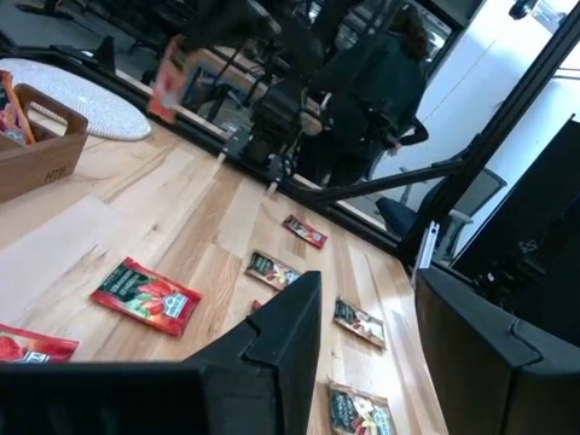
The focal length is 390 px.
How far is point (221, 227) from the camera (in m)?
0.51
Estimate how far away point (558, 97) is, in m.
3.29
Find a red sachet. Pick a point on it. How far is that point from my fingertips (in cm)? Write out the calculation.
Where the fingertips would meet: at (372, 290), depth ≈ 11.0 cm
Red sachet: at (135, 290), depth ≈ 32.7 cm
Ahead = object depth - fingertip depth = 32.7 - 11.0 = 21.7 cm
Right of the fingertips ≈ -17.8 cm
Down from the fingertips ≈ 3.9 cm
Distance = sqrt(ahead^2 + right^2 + down^2) = sqrt(21.7^2 + (-17.8)^2 + 3.9^2) = 28.3 cm
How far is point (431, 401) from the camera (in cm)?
44.7
